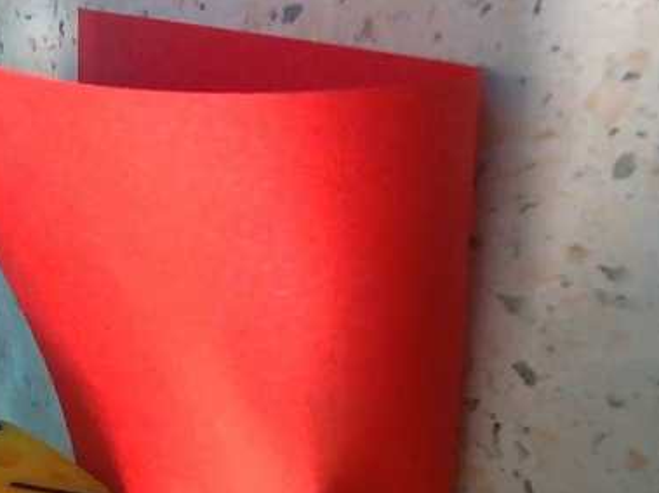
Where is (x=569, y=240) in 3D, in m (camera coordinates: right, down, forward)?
(0.023, 0.000, 0.066)

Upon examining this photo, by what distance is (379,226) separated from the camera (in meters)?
0.077

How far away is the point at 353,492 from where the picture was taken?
8.7cm

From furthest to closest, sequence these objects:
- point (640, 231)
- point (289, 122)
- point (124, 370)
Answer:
point (124, 370) → point (289, 122) → point (640, 231)

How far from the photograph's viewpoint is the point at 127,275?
119 mm

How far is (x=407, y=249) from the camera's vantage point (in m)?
0.076

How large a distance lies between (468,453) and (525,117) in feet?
0.123

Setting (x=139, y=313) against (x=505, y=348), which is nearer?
(x=505, y=348)

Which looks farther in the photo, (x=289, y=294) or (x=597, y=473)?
(x=289, y=294)

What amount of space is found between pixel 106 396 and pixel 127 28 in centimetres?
6.9

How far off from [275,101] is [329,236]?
17mm

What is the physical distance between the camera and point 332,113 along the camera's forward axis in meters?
0.077

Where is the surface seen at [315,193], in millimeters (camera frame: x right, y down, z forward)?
(-2, -6, 81)

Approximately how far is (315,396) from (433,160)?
3.6 centimetres

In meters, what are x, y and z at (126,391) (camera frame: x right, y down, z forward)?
(-0.039, 0.028, 0.128)

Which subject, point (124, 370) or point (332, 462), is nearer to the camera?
point (332, 462)

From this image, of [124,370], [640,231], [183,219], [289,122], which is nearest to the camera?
[640,231]

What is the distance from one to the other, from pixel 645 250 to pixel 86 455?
124 millimetres

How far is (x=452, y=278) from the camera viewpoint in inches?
2.95

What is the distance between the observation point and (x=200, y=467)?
11.4 centimetres

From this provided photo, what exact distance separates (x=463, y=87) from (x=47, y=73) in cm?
10.1

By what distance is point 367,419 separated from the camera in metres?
0.083

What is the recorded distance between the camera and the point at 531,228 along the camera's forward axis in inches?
2.70
